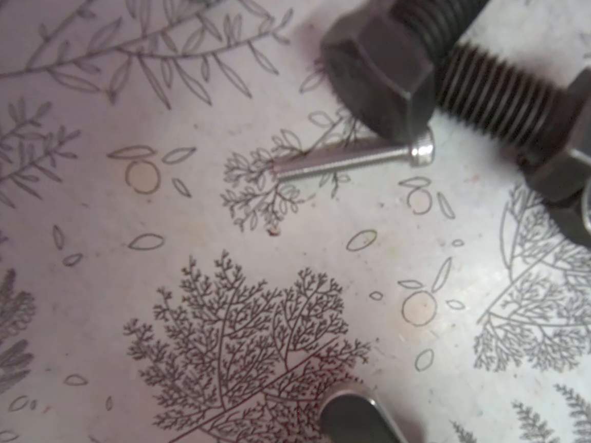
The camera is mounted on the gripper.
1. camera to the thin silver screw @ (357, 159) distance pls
7.7 cm.
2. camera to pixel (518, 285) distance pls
7.6 cm.
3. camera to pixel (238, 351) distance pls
8.7 cm.
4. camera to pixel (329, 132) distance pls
7.8 cm.
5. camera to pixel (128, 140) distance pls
8.5 cm.
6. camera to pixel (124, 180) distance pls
8.6 cm.
